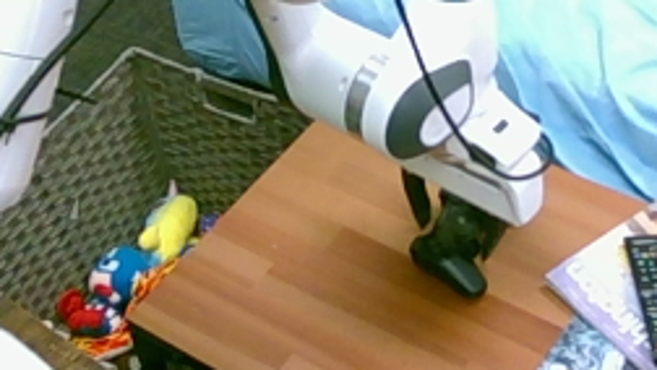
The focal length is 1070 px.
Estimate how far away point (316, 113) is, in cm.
96.5
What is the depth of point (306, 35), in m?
0.929
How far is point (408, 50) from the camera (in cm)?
92.8
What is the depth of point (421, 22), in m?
0.935
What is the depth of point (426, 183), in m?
1.176
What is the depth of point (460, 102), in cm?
94.3
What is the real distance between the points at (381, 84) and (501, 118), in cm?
16.7
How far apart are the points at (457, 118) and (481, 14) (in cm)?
9.6
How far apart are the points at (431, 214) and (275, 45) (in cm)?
36.3
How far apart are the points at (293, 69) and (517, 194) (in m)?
0.258
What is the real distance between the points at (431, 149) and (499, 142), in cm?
10.5
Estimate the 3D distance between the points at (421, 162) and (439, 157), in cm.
3.3
